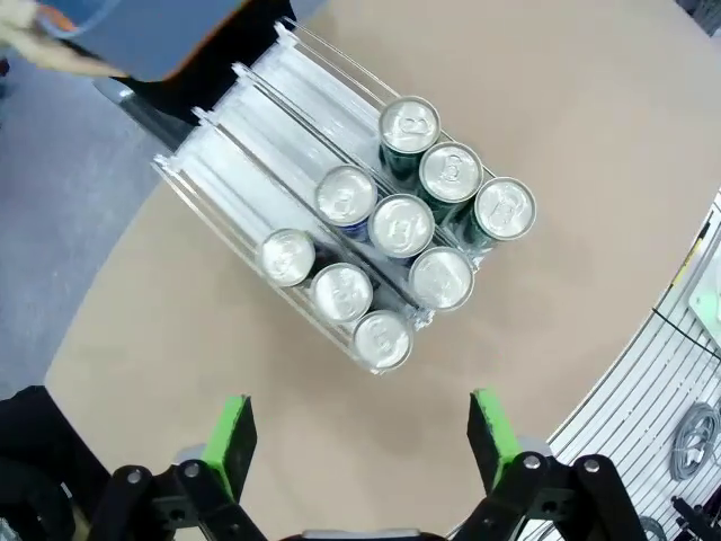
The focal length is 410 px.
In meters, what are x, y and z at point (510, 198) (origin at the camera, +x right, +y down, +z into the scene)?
(0.121, -0.062, 0.312)

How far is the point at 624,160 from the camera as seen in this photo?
43.2 cm

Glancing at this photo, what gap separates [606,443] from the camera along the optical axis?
1.839 feet

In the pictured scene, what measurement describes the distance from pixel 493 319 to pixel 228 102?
429mm

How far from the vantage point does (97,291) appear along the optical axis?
50.5cm

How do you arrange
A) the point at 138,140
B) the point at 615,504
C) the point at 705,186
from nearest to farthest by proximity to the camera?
the point at 615,504, the point at 705,186, the point at 138,140

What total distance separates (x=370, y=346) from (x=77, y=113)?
1.940 meters

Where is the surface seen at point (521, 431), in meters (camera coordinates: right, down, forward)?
(0.195, 0.192, 0.448)

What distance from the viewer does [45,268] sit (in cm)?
145.9

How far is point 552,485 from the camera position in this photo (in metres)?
0.089

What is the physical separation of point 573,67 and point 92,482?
1489 millimetres

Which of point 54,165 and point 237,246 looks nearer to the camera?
point 237,246

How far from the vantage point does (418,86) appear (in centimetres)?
45.6

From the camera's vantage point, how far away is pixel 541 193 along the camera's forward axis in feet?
1.457

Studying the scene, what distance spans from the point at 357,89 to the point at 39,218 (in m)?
1.819

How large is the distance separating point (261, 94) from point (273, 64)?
4.4 cm

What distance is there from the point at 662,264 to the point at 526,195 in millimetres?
286

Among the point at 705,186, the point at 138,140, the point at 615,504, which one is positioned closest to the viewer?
the point at 615,504

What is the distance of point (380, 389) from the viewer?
0.465m

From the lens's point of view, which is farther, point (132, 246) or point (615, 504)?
point (132, 246)

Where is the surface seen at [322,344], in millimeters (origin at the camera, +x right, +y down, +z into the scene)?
(-46, 82, 472)

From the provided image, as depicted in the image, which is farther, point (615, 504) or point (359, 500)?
point (359, 500)

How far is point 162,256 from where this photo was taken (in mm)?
493
